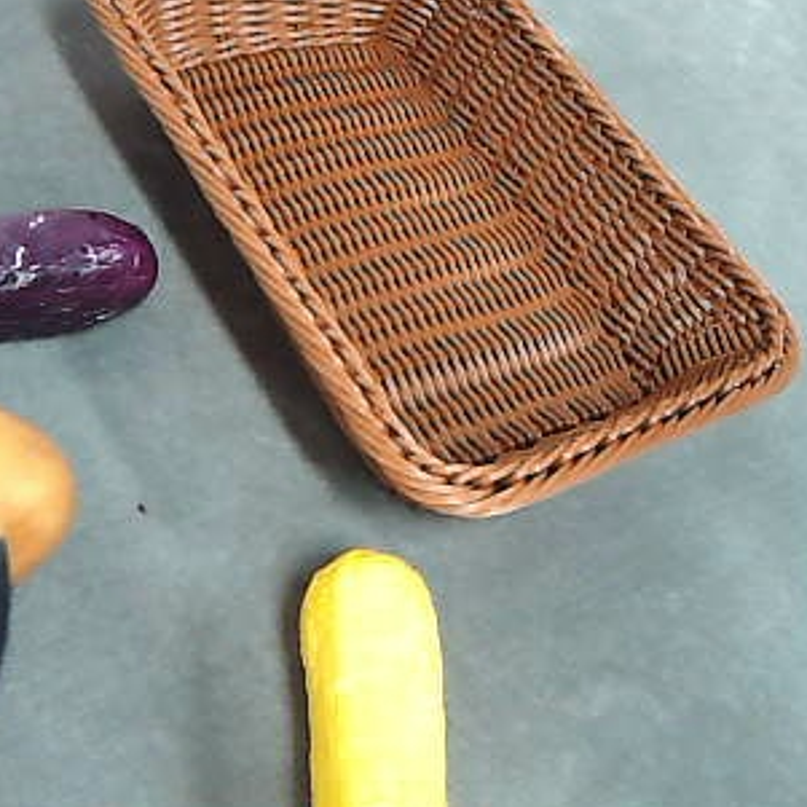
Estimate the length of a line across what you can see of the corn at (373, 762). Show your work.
Physical size ≈ 3.8 cm
Edge pixels: (312, 765), (443, 759)
Size in the image = √((443 − 312)² + (765 − 759)²) = 131 px
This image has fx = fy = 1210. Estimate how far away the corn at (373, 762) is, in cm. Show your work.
Depth = focal length × physical size ÷ size in the image = 1210 × 3.8 ÷ 131 = 35.1 cm
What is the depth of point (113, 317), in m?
0.458
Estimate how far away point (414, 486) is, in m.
0.381
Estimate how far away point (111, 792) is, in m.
0.354
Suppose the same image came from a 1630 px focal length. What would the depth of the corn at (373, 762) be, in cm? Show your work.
Depth = focal length × physical size ÷ size in the image = 1630 × 3.8 ÷ 131 = 47.3 cm
